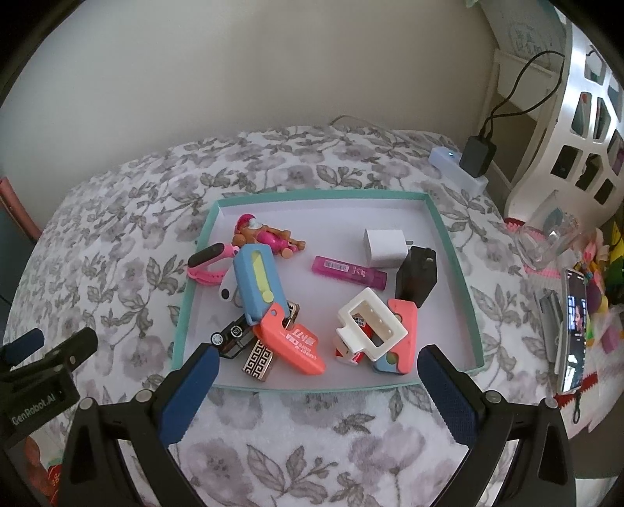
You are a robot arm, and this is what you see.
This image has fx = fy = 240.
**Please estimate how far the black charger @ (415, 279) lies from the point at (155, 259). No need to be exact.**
329 mm.

